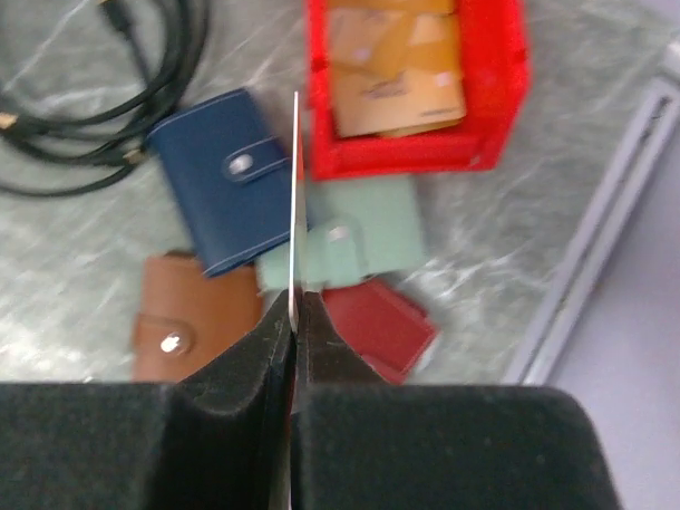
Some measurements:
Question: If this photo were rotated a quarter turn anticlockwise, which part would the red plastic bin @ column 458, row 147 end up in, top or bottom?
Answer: top

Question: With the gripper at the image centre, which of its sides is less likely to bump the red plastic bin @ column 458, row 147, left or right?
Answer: left

